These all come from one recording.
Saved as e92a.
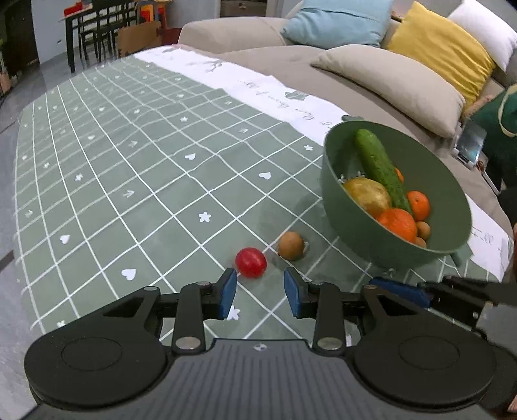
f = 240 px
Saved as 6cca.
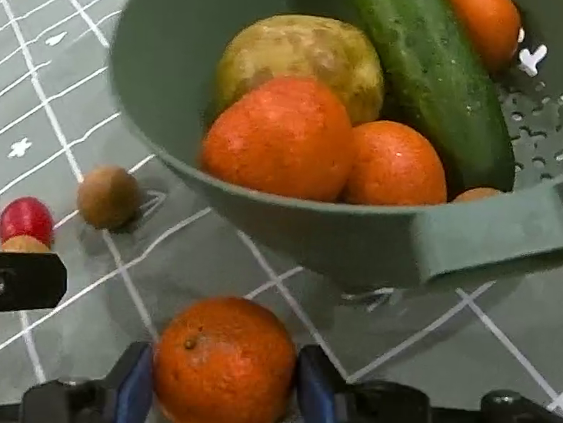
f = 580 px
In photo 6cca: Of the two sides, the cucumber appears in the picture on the right.
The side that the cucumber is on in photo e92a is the right.
